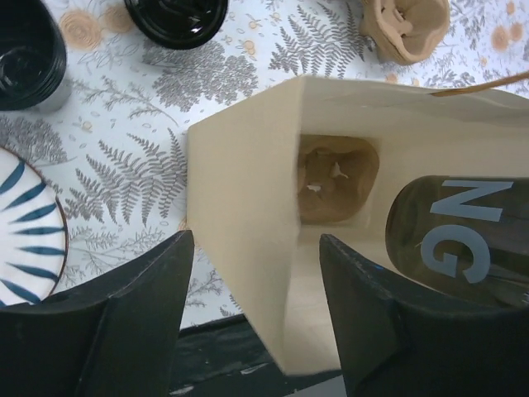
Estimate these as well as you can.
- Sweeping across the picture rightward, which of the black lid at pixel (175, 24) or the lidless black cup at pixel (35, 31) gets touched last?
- The black lid.
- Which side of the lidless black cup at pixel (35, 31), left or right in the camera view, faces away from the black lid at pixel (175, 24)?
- Left.
